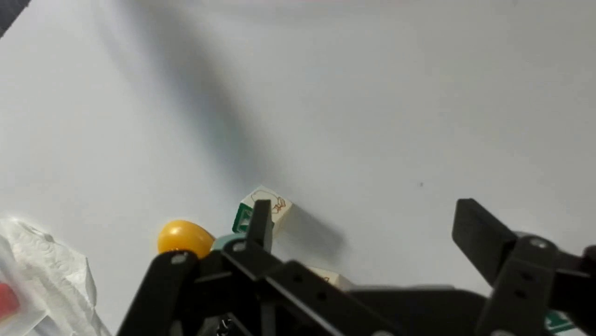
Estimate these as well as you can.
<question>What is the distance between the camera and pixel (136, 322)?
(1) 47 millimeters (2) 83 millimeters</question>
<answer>2</answer>
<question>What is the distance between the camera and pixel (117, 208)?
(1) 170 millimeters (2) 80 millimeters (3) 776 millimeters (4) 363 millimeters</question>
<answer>4</answer>
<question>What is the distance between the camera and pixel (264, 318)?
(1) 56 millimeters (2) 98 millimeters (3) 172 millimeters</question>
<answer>2</answer>
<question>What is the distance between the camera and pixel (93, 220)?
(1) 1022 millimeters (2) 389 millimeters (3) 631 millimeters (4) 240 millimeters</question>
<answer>2</answer>
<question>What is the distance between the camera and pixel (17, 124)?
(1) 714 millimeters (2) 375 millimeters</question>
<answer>2</answer>
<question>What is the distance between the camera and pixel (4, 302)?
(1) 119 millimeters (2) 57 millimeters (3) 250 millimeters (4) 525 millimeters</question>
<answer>4</answer>
